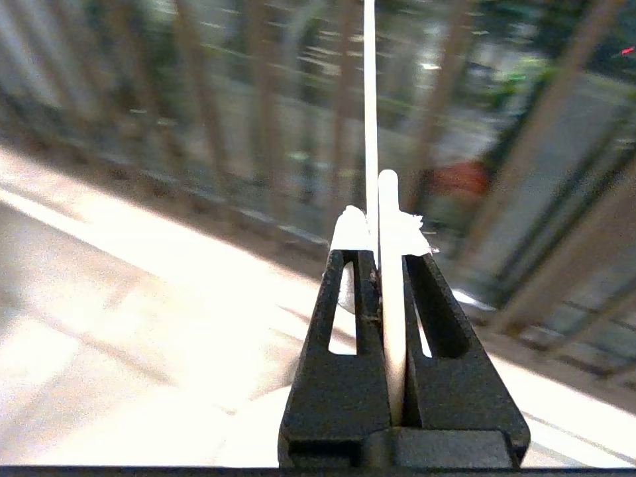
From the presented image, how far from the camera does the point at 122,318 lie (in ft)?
4.429

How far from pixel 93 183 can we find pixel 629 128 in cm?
122.8

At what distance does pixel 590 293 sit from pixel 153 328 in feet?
3.807

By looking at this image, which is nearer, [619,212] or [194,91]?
[619,212]

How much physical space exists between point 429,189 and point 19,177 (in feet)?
3.757

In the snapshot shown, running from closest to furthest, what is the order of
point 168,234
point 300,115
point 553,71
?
point 553,71 < point 300,115 < point 168,234

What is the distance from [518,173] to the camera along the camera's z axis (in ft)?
1.920

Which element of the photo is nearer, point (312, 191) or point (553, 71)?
point (553, 71)

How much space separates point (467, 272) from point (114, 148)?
0.870 m

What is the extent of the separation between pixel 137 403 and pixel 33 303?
50.4 cm

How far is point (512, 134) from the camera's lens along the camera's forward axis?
21.45 inches

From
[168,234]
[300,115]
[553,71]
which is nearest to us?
[553,71]

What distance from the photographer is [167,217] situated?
1159mm

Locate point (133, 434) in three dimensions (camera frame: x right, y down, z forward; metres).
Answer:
(-0.492, 0.523, 1.162)

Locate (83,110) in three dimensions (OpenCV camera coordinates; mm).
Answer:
(-526, -287, 986)

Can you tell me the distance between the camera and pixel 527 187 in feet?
1.976

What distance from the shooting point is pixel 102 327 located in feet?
4.386

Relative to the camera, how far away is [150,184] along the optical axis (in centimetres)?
113.5

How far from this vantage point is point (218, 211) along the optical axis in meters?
1.102

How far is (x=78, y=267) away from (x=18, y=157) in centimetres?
40.2

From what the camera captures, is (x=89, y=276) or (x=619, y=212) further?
(x=89, y=276)

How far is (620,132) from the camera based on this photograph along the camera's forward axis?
468 millimetres

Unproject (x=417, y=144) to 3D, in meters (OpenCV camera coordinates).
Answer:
(0.149, -0.140, 0.630)
